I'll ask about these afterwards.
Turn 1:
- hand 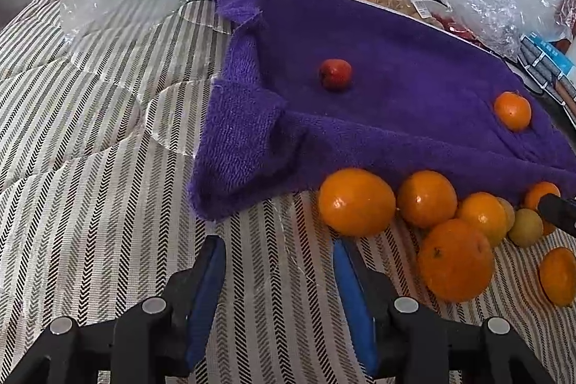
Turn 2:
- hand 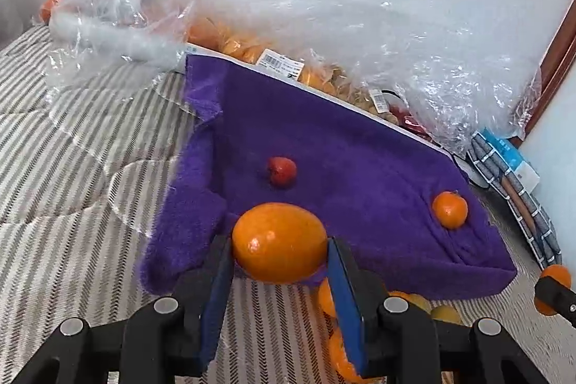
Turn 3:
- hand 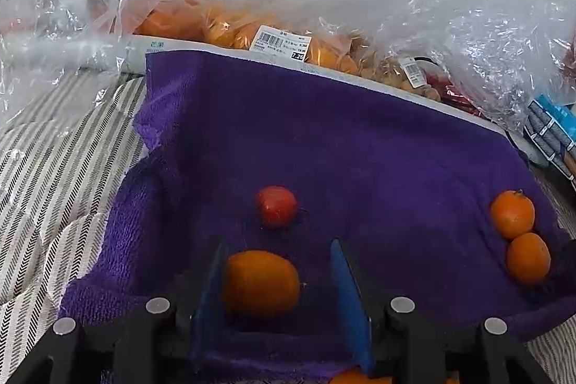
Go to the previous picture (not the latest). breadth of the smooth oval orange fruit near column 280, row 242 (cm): 3
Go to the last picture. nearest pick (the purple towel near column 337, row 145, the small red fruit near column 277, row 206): small red fruit
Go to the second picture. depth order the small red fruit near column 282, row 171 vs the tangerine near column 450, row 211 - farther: tangerine
